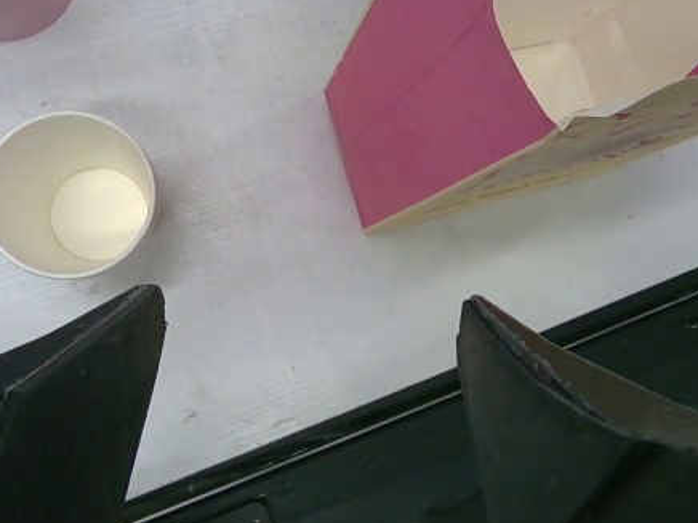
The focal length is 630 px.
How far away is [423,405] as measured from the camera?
456 millimetres

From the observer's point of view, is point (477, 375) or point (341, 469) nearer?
point (477, 375)

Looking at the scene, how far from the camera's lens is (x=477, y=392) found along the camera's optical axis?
131mm

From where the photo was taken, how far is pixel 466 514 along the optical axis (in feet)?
1.50

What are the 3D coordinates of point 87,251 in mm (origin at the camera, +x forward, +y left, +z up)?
(397, 167, 6)

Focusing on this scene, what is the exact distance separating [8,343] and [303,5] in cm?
30.9

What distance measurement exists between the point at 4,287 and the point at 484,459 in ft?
1.23

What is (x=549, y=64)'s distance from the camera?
0.49 metres

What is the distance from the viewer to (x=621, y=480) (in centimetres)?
6.7

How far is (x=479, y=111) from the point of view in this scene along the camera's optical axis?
23.4 cm

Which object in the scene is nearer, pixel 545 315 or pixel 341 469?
pixel 341 469

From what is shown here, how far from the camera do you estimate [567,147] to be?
0.25m

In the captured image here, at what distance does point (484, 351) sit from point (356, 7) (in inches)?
15.56

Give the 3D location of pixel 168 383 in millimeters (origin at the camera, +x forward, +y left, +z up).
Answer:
(420, 120, -81)

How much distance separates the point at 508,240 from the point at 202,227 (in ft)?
0.74

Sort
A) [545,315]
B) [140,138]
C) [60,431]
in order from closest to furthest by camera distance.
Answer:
[60,431] < [140,138] < [545,315]

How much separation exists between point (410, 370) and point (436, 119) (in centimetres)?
22.8

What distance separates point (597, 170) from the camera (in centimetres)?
45.1

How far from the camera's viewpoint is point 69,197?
39.5cm

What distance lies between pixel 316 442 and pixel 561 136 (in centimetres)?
30.1

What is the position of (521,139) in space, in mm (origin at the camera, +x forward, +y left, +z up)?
(212, -58, 41)

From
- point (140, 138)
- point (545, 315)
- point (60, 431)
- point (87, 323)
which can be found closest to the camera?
point (60, 431)
